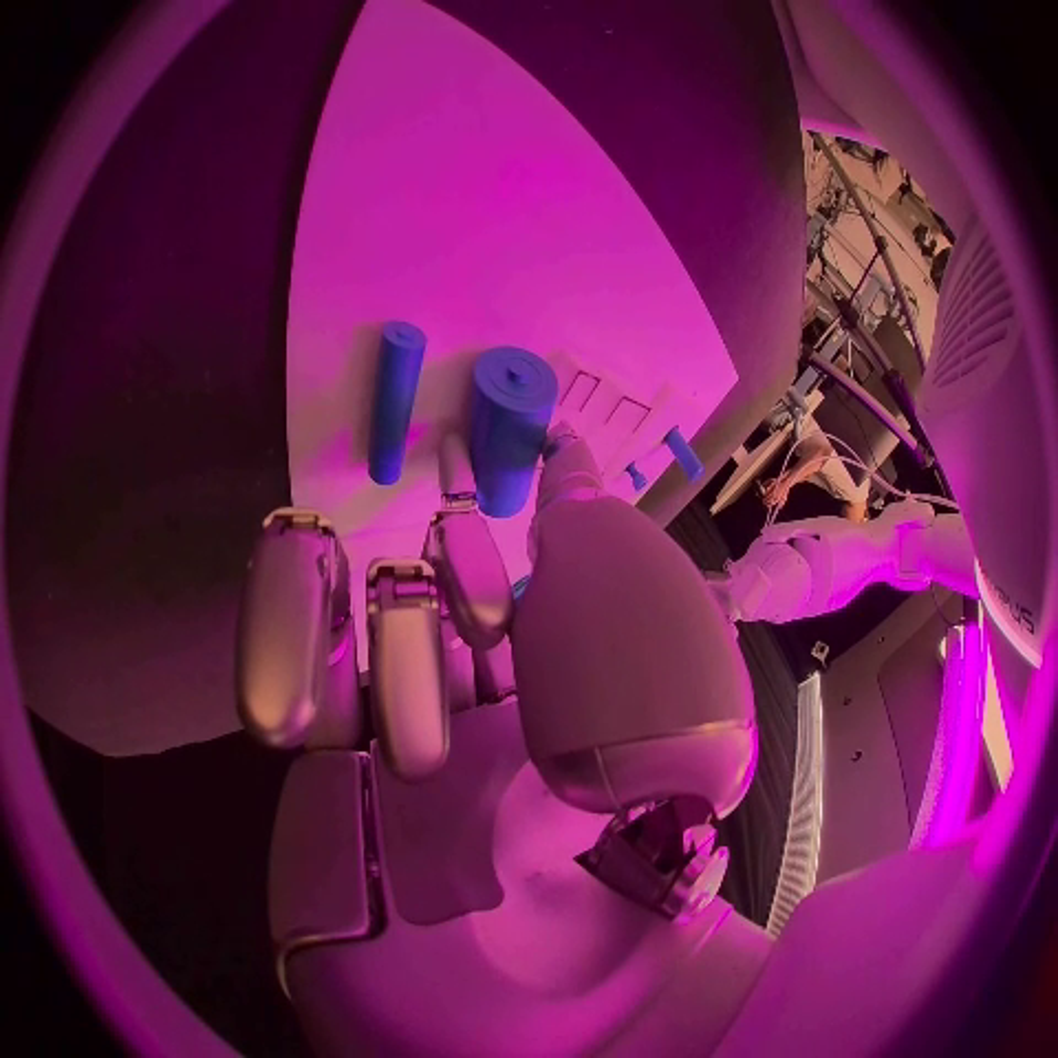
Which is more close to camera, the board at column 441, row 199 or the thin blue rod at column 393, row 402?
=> board
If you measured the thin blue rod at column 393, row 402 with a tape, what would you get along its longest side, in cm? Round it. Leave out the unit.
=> 5
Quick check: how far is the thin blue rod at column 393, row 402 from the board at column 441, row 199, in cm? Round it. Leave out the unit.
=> 5
